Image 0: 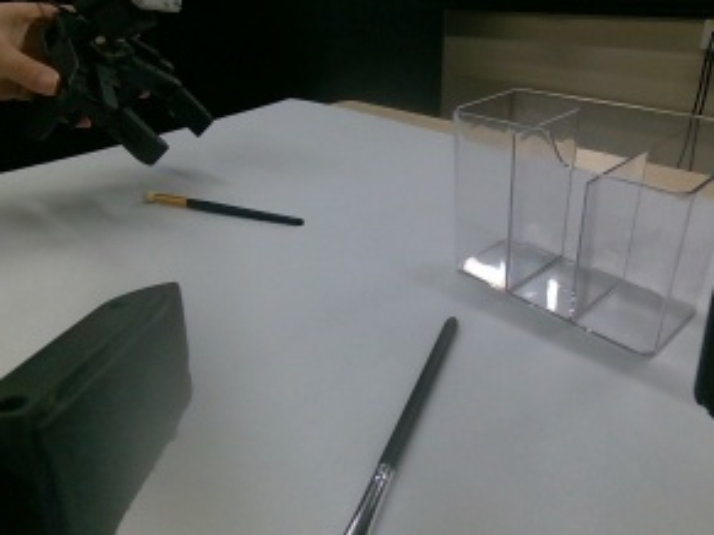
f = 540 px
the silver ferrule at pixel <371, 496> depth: 19.6 cm
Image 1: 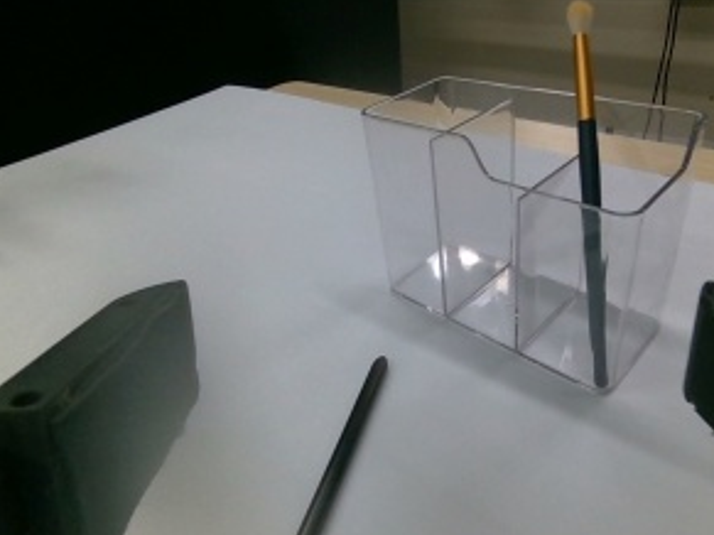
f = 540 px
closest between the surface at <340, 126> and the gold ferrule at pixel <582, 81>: the gold ferrule at pixel <582, 81>
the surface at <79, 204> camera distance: 45.5 cm
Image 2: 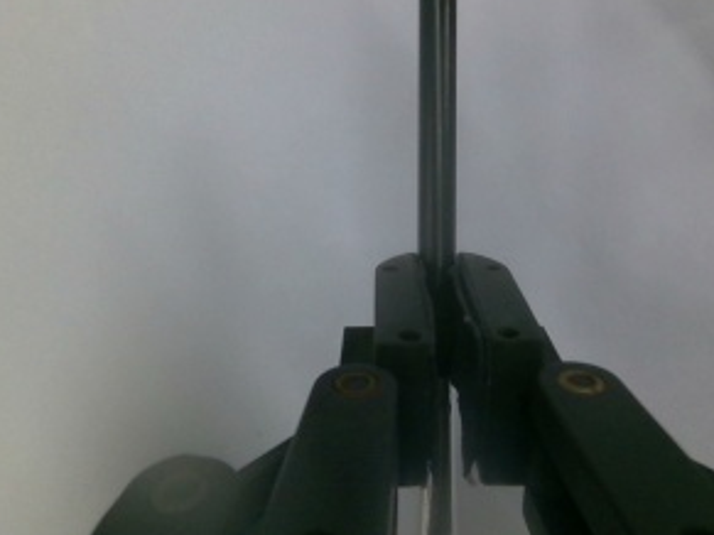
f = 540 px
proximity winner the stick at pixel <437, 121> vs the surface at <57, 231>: the stick at pixel <437, 121>
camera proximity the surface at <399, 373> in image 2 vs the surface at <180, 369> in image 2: the surface at <399, 373> in image 2
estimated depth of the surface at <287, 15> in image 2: 17.1 cm
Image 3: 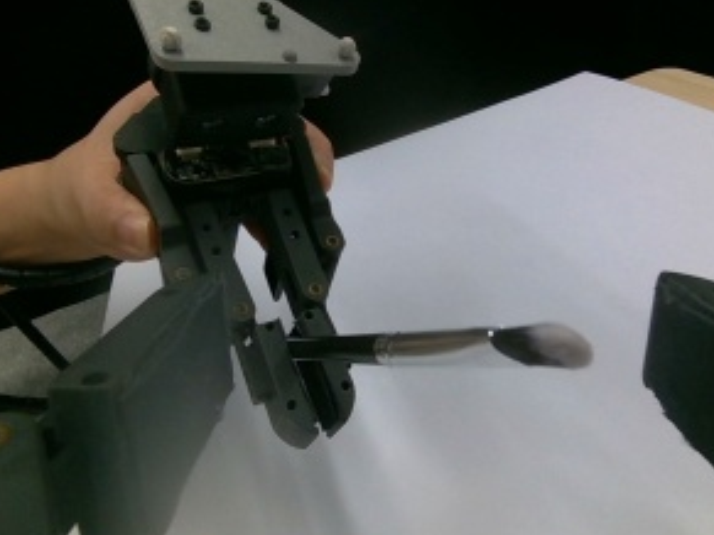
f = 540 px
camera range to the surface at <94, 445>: 6.4 cm
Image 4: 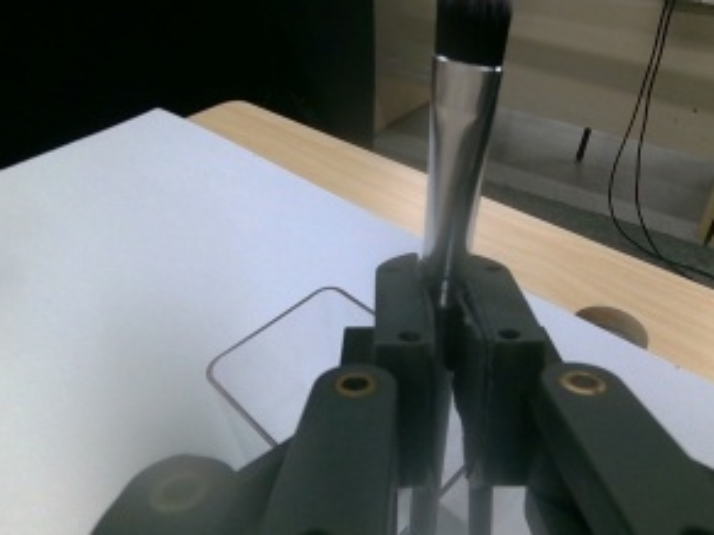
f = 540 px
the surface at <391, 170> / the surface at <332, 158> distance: 6.9 cm
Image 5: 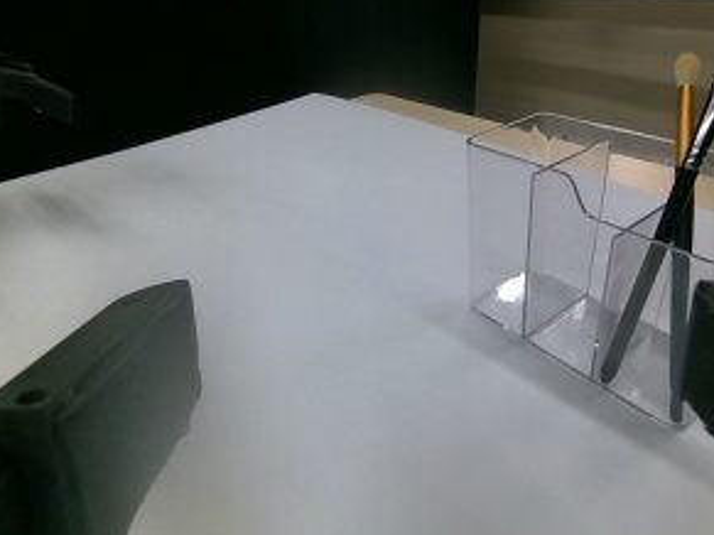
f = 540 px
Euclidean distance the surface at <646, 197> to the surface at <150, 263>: 32.2 cm
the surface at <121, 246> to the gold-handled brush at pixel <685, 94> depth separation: 20.1 cm
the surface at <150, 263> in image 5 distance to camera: 39.1 cm
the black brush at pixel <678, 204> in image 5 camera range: 21.2 cm
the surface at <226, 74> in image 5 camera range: 105.7 cm
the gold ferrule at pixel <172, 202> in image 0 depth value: 45.6 cm
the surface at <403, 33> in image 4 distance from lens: 164.8 cm
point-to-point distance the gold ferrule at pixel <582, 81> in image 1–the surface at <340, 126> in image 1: 33.9 cm
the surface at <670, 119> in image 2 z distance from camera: 14.6 cm
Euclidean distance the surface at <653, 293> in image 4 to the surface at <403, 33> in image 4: 149.0 cm
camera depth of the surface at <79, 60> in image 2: 18.2 cm
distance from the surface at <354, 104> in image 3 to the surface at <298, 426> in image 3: 84.9 cm
